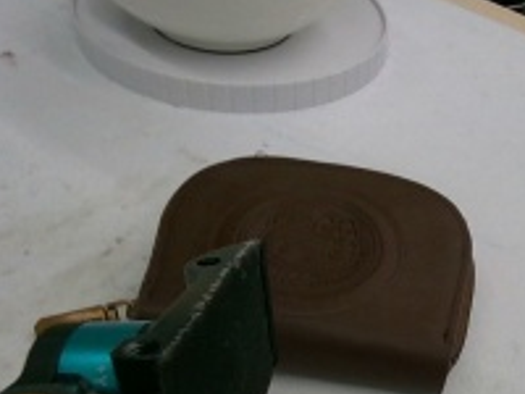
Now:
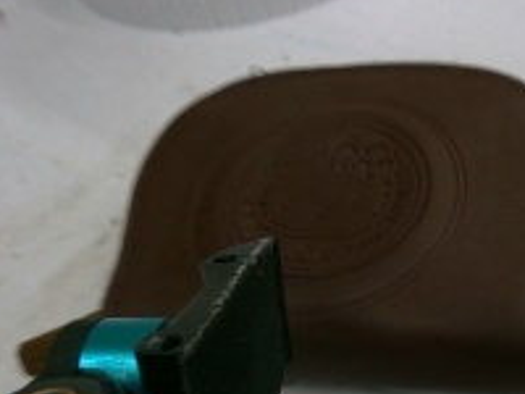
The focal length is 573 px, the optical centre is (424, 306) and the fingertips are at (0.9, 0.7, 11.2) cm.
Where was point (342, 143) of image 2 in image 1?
[322, 214]
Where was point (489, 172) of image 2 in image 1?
[420, 249]
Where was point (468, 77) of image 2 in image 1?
[410, 187]
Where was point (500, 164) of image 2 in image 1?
[427, 245]
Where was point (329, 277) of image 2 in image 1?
[309, 297]
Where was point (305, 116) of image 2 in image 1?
[296, 192]
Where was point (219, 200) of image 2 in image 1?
[231, 237]
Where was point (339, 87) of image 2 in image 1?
[322, 177]
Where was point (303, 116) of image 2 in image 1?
[294, 191]
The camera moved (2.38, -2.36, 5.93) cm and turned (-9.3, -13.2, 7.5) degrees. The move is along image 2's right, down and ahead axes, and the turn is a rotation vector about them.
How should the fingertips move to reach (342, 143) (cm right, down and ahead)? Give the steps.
In image 1: (322, 214)
Lens distortion: small
With the camera's turn undone = (322, 214) rotated by (9.3, 13.2, -7.5) degrees = (436, 123)
Disparity in x = 436 − 342 = 94 px
Pixels from centre = 436 − 424 = 12 px
Depth = (focal length × move right − pixels from centre × move ahead) ÷ disparity = (573 × 2.38 − 12 × 5.93) ÷ 94 = (1363.74 − 71.16) ÷ 94 = 1292.58 ÷ 94 = 13.8 cm
Right of the camera = (x − centre x) × depth ÷ focal length = (342 − 424) × 13.8 ÷ 573 = -2.0 cm
Down from the camera = (y − centre y) × depth ÷ focal length = (143 − 306) × 13.8 ÷ 573 = -3.9 cm
From the fingertips = (right, down, depth) − fingertips = (-2.0, -3.9, 13.8) − (0.9, 0.7, 11.2) = (-2.9, -4.6, 2.6) cm
Between the fingers? no
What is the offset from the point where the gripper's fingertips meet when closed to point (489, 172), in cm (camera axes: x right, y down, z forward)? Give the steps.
In image 1: (420, 249)
Lens distortion: small
With the camera's turn undone = (420, 249) rotated by (9.3, 13.2, -7.5) degrees = (542, 142)
Disparity in x = 542 − 489 = 53 px
Pixels from centre = 542 − 424 = 118 px
Depth = (focal length × move right − pixels from centre × move ahead) ÷ disparity = (573 × 2.38 − 118 × 5.93) ÷ 53 = (1363.74 − 699.74) ÷ 53 = 664 ÷ 53 = 12.5 cm
Right of the camera = (x − centre x) × depth ÷ focal length = (489 − 424) × 12.5 ÷ 573 = 1.4 cm
Down from the camera = (y − centre y) × depth ÷ focal length = (172 − 306) × 12.5 ÷ 573 = -2.9 cm
From the fingertips = (right, down, depth) − fingertips = (1.4, -2.9, 12.5) − (0.9, 0.7, 11.2) = (0.5, -3.6, 1.3) cm
Between the fingers? no
